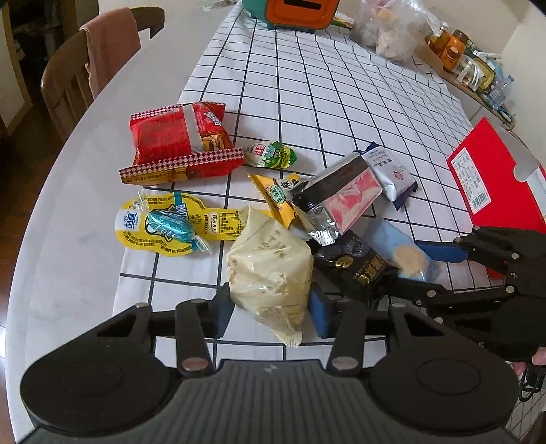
The black packet at (351,263) appears at a camera distance of 176 mm.
The distance from the camera to the pale yellow snack packet at (269,269) is 131 mm.
Depth-wise, of the checked cloth at (324,95) and the spot at pixel (144,180), the nearer is the spot at pixel (144,180).
Depth-wise, of the green sweet at (269,153) and the pink cloth at (102,51), the nearer is the green sweet.
The camera is separated from the red bag at (180,140) by 189 mm.
The camera is separated from the spot at pixel (390,427) by 36 mm.
Of the spot at pixel (371,236) and the spot at pixel (158,160), the one with the larger depth is the spot at pixel (371,236).
The estimated distance from the checked cloth at (324,95) to the green sweet at (269,153) is 185 mm.
